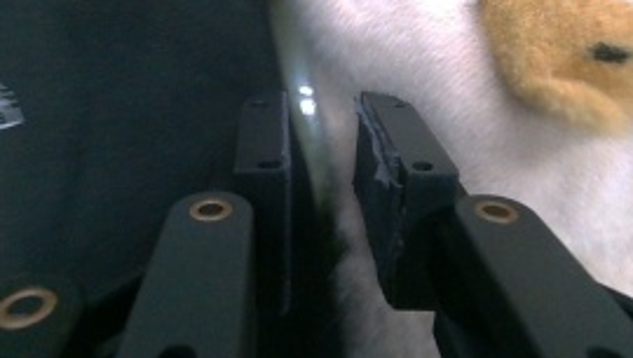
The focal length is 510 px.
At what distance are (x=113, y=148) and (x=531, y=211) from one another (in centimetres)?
8.3

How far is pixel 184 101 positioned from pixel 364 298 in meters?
0.056

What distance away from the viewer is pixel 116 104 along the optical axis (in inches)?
4.31

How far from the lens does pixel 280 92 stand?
11.3 centimetres

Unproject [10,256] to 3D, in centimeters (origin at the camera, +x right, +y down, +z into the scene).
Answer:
(-6.7, 1.7, 10.9)

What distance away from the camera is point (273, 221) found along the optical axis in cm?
8.1

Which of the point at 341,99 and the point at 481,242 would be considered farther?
the point at 341,99

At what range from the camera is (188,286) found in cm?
6.1

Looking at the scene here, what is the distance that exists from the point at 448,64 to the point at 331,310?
0.054 meters

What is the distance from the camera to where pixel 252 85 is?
112 mm

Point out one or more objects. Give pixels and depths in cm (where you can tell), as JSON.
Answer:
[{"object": "pale plush toy", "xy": [521, 101]}, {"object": "black glove", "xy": [87, 43], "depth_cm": 11.0}]

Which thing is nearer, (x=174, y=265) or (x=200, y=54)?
(x=174, y=265)

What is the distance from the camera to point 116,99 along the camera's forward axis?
110 mm

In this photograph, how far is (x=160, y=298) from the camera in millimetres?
59

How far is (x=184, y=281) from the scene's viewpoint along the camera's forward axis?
6.2 centimetres

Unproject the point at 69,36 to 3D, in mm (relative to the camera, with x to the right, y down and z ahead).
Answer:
(-56, -32, 110)

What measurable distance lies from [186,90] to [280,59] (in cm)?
2.2
